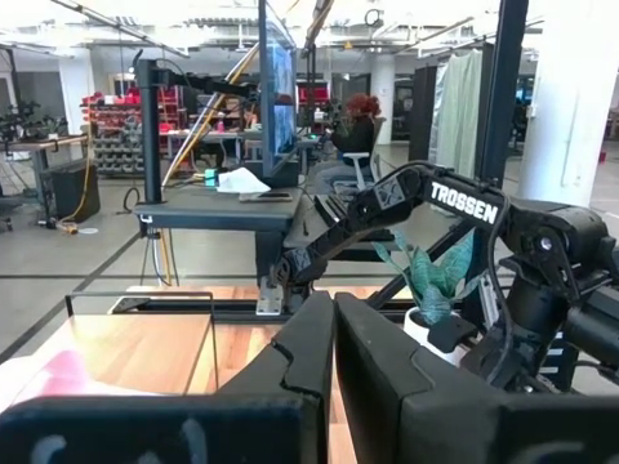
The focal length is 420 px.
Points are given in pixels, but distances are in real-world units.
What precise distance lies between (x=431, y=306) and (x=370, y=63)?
4.610 metres

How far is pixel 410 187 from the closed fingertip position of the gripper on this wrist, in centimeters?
48.1

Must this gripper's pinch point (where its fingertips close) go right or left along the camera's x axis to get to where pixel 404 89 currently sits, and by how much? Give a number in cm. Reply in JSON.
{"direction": "right", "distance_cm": 109.5}

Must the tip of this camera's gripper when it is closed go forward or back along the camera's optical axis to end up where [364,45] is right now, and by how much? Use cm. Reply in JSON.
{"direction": "forward", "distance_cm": 461.2}

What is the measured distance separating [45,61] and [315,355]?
19.176ft

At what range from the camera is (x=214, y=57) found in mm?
4847

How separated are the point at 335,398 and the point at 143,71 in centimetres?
88.4

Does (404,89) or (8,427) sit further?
(404,89)

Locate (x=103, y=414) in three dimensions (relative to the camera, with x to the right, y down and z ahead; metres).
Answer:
(-0.017, 0.015, 0.034)

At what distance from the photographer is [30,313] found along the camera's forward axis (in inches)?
94.17

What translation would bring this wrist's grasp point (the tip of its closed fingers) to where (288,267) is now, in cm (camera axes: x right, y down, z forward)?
(-4.8, 4.8, 69.8)

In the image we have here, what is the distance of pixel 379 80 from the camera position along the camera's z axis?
15.939 feet

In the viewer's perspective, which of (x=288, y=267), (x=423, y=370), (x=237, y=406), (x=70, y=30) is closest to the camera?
(x=237, y=406)

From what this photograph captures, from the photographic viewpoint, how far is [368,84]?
16.175 feet

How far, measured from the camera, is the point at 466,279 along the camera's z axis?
0.782 m

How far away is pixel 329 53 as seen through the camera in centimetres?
476.0

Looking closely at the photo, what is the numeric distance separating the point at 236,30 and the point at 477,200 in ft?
16.188

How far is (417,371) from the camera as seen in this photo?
2.56 inches

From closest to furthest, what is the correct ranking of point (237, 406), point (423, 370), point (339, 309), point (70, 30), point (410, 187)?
point (237, 406)
point (423, 370)
point (339, 309)
point (410, 187)
point (70, 30)

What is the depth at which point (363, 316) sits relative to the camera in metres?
0.089

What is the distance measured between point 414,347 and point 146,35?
541.8 centimetres

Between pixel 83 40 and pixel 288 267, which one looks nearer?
pixel 288 267

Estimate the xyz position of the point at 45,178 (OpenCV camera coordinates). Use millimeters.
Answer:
(-2453, -498, 3775)

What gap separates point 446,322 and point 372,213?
0.247 metres

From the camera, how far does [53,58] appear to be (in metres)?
4.664

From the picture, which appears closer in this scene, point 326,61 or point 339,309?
point 339,309

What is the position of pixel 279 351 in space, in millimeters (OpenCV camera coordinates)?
(-5, 20, 71)
